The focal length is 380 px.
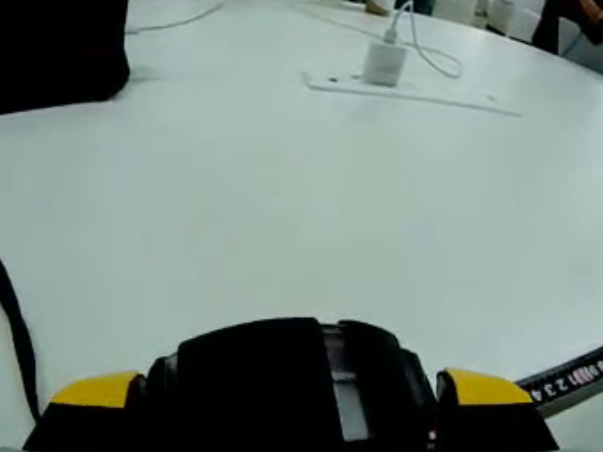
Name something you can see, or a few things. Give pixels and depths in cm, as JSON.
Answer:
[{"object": "black tape measure case", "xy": [289, 415], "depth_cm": 7.4}, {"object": "table", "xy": [258, 162], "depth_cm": 28.2}]

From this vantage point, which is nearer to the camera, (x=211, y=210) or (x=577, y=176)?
(x=211, y=210)

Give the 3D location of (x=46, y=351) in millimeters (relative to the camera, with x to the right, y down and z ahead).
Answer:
(-127, 65, 149)

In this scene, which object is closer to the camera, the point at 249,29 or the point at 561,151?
the point at 561,151

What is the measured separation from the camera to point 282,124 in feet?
1.075

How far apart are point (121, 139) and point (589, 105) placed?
2.827 ft

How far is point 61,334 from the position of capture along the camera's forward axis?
0.521ft

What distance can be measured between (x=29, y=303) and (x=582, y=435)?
0.318 meters

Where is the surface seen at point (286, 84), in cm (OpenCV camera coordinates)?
(-1.7, -15.7, 39.4)

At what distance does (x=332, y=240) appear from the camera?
233 millimetres

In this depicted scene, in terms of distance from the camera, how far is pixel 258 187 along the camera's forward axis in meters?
0.260

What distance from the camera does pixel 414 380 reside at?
87 mm

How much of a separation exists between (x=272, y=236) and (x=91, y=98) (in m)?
0.260

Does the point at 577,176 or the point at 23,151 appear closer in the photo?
the point at 23,151

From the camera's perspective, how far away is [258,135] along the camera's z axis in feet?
1.015

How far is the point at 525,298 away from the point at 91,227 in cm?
28.5

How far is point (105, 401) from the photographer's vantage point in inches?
3.21

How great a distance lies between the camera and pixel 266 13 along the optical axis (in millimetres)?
652
